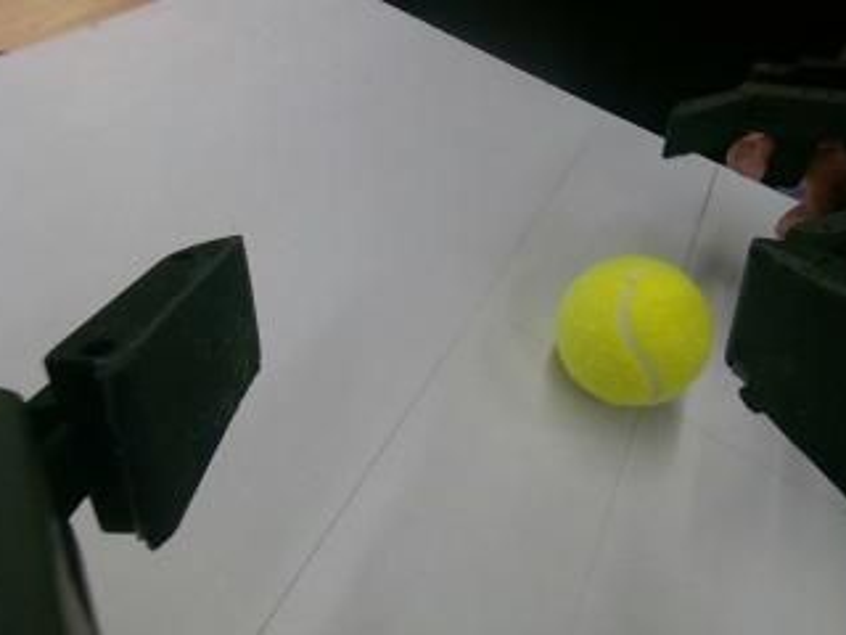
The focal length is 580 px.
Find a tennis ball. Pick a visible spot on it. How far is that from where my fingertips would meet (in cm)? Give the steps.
Where the fingertips would meet: at (482, 292), depth ≈ 10.8 cm
Tennis ball: at (633, 310), depth ≈ 22.7 cm
Forward = object depth − fingertip depth = 22.7 − 10.8 = 11.9 cm
Right of the fingertips ≈ 6.5 cm
Down from the fingertips ≈ 0.2 cm
Straight-line distance = √(forward² + right² + down²) = √(11.9² + 6.5² + 0.2²) = 13.6 cm
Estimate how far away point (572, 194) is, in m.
0.369
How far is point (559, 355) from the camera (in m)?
0.282
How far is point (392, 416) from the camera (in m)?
0.239
